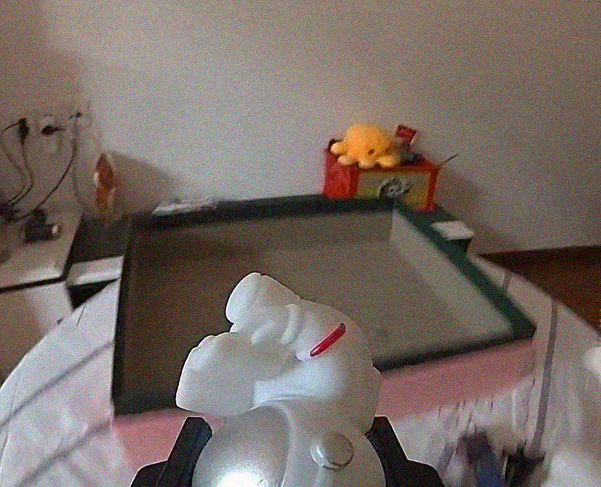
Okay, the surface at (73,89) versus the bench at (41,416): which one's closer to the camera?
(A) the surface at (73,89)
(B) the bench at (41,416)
(B)
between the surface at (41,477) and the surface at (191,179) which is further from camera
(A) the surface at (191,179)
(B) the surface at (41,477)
(A)
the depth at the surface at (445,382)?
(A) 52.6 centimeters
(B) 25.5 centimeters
(B)
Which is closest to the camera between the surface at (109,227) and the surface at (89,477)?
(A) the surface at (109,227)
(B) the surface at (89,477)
(B)
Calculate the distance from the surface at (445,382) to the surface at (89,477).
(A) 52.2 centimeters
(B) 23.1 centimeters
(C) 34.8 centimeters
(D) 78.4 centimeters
(B)
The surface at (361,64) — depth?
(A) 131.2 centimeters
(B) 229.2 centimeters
(A)
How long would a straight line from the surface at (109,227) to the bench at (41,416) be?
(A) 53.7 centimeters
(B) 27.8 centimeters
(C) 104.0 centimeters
(C)
